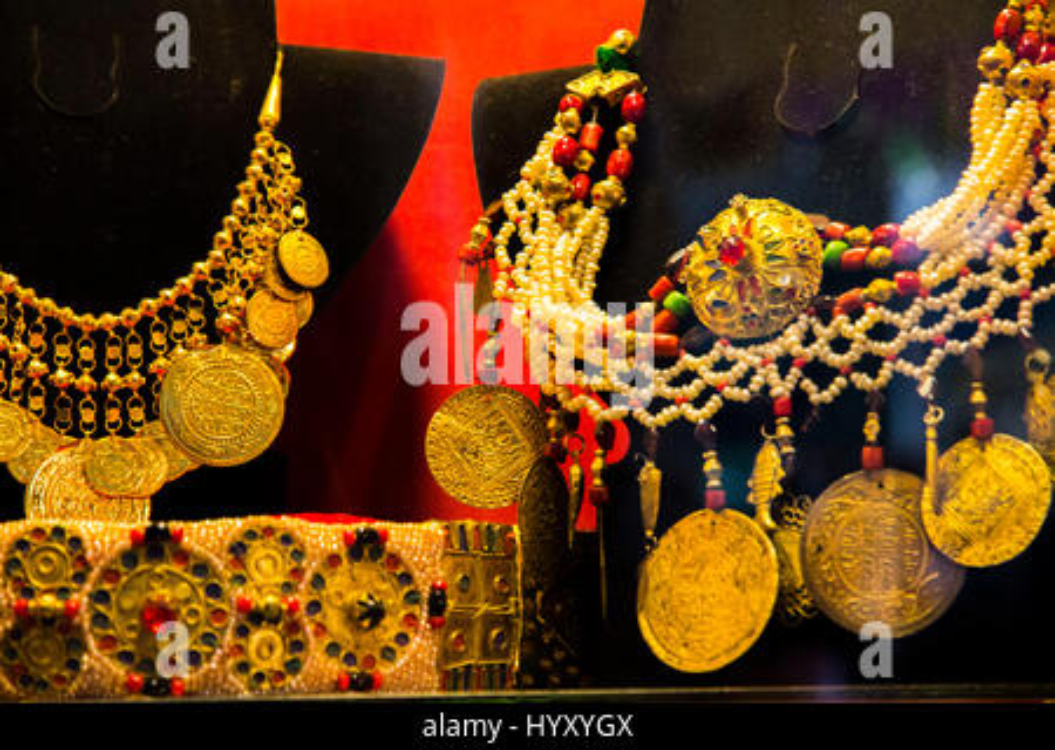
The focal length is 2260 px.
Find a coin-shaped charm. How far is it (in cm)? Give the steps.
Pixel: (875, 554)
Edges: (838, 481), (915, 631)
Size in the image = √((915 - 838)² + (631 - 481)²) = 169 px
Actual size ≈ 3.9 cm
Distance = focal length · actual size / size in the image = 2260 · 3.9 / 169 = 52.2 cm
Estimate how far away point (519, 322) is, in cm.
57.1
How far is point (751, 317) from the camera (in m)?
0.545
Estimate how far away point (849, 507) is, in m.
0.527
